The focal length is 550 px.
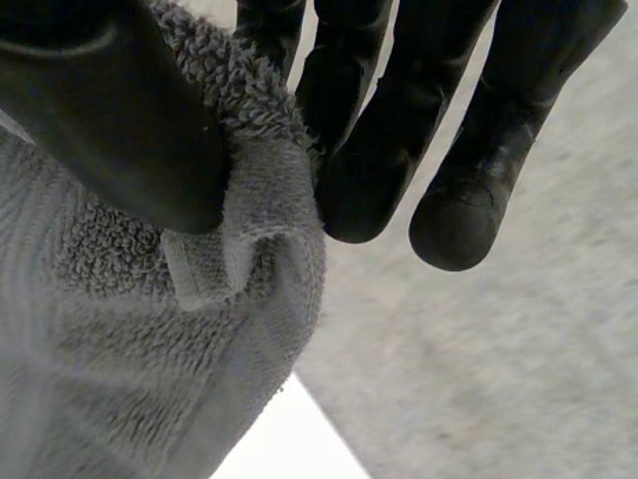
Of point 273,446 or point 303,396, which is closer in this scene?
point 273,446

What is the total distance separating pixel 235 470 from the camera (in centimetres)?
47.7

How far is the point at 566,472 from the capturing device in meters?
0.591

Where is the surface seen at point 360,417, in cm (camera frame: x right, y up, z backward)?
(5.1, -22.1, -67.2)

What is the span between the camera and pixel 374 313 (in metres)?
0.668

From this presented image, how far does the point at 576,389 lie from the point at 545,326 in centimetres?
7.3

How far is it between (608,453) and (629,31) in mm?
433

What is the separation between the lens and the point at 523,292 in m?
0.609

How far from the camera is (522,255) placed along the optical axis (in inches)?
24.05

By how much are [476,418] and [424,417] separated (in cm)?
5.9

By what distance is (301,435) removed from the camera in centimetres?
60.6

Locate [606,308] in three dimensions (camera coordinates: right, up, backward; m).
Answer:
(0.297, -0.072, -0.581)

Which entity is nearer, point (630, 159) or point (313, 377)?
point (630, 159)

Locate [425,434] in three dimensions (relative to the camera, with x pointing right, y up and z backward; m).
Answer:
(0.126, -0.231, -0.643)

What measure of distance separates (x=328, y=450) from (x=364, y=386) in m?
0.089

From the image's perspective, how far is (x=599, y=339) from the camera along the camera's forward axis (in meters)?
0.583

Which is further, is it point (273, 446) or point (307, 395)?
point (307, 395)

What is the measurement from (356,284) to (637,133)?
0.334 m

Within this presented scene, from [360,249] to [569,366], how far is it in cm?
26.2

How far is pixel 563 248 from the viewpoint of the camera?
59.7cm

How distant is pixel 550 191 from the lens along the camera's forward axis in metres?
0.602
